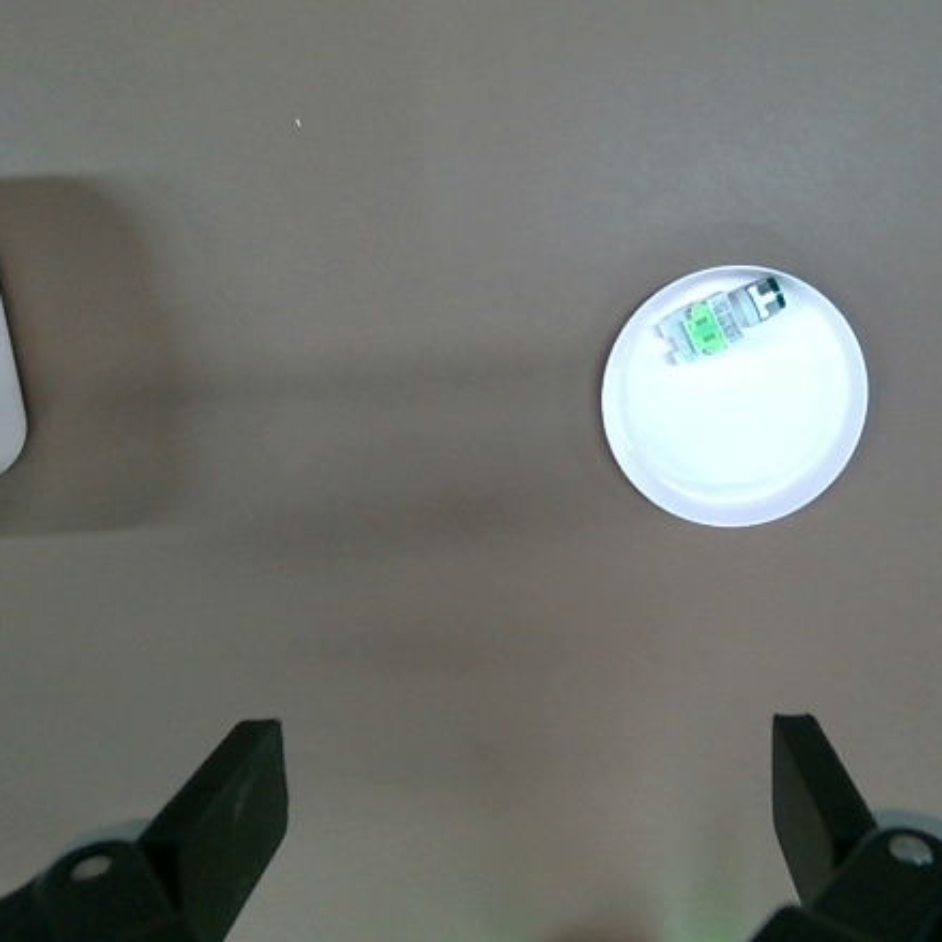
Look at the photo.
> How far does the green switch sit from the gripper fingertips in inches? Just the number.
16.6
